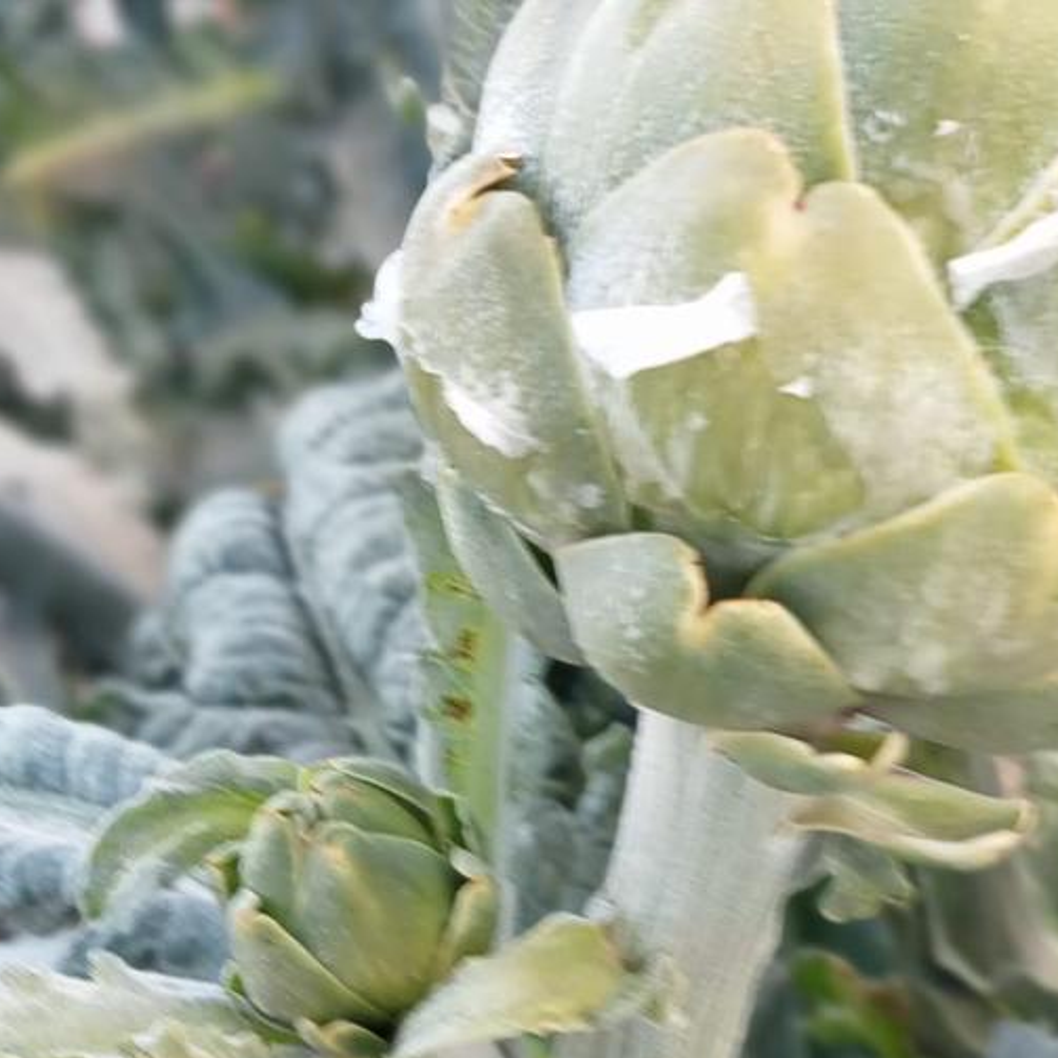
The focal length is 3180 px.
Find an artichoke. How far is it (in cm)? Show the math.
Position in the image: (352, 897)
Endpoints: (291, 1021), (409, 777)
Apparent size = √((409 − 291)² + (1021 − 777)²) = 271 px
Real size ≈ 3.1 cm
Depth = focal length × real size / apparent size = 3180 × 3.1 / 271 = 36.4 cm
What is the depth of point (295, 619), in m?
0.53
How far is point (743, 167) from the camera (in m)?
0.31
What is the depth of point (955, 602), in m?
0.32
